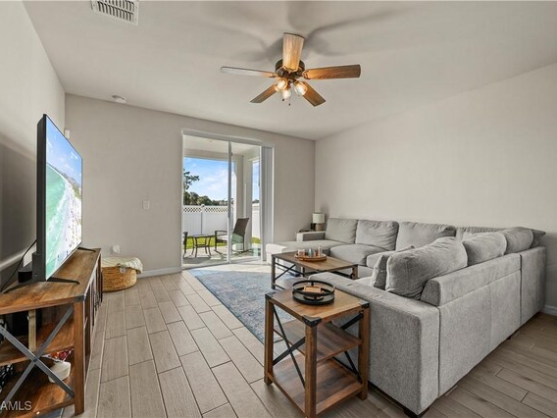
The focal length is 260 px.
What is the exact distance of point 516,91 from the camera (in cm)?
294

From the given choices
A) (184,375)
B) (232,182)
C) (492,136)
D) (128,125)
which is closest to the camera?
(184,375)

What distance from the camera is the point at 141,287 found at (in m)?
3.47

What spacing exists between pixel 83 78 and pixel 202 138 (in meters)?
1.86

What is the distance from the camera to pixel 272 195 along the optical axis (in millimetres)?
5305

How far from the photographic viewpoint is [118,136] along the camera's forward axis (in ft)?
12.4

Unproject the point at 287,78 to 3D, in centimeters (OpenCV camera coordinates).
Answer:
(9, -122, 245)

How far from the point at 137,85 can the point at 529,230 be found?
465 centimetres

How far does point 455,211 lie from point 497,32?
206 cm

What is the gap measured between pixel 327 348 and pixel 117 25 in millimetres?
2862

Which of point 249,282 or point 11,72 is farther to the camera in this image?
point 249,282

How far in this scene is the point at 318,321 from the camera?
128cm

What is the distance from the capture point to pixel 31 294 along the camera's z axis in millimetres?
1403

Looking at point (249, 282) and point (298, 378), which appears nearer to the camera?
point (298, 378)

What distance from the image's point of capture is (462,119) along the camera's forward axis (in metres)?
3.39

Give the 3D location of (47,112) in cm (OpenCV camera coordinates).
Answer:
(-224, -94, 255)

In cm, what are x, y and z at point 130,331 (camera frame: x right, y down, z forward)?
(-132, 109, 234)

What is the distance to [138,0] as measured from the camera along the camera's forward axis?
6.15ft

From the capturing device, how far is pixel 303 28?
2.15 meters

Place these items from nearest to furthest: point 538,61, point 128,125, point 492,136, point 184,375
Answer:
point 184,375 < point 538,61 < point 492,136 < point 128,125

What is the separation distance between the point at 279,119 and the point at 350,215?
2.22 metres

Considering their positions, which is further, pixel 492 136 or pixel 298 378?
pixel 492 136

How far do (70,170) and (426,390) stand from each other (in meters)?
2.86
